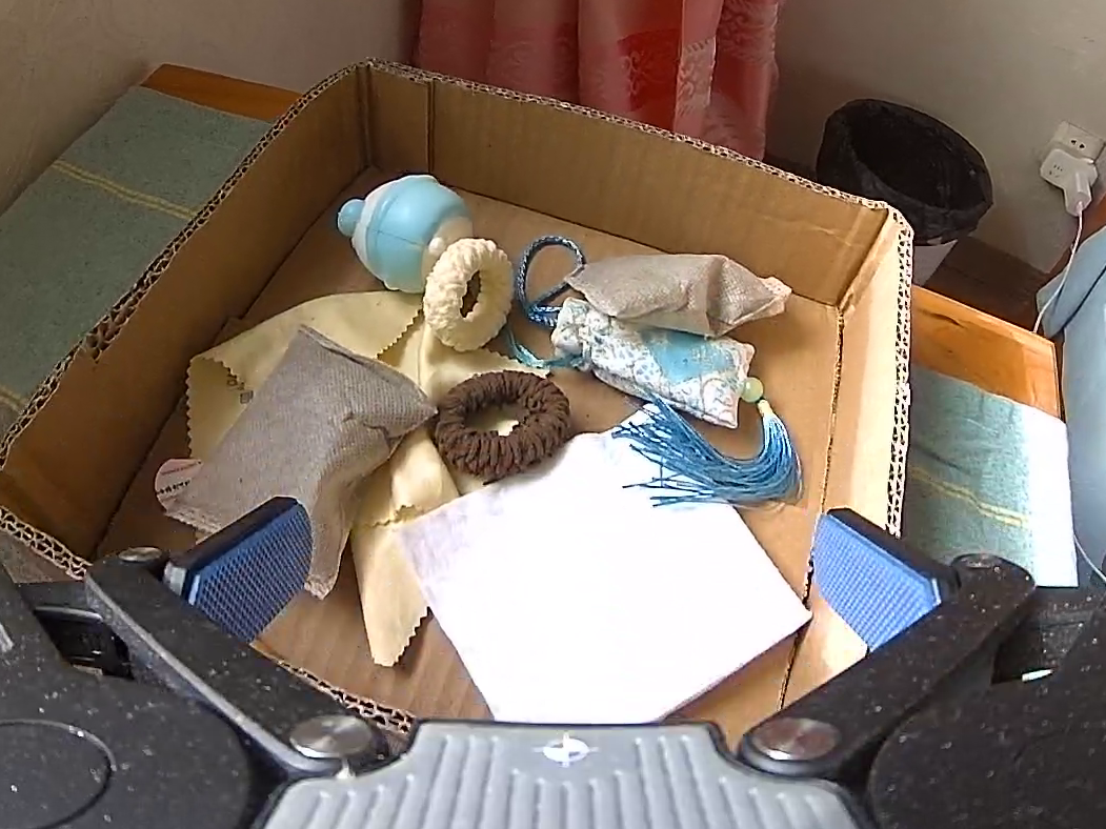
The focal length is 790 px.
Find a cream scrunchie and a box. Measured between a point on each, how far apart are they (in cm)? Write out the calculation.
Cream scrunchie: at (471, 259), depth ≈ 28.9 cm
Box: at (67, 482), depth ≈ 21.6 cm
Difference in the image plane ≈ 14.9 cm
Depth difference = 28.9 - 21.6 = 7.3 cm
Total distance = √(difference in the image plane² + depth difference²) = √(14.9² + 7.3²) = 16.6 cm
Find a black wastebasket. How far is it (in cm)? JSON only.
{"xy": [881, 149], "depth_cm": 106.1}
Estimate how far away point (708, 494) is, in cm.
26.2
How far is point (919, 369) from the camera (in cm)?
35.1
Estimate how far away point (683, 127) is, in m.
0.804
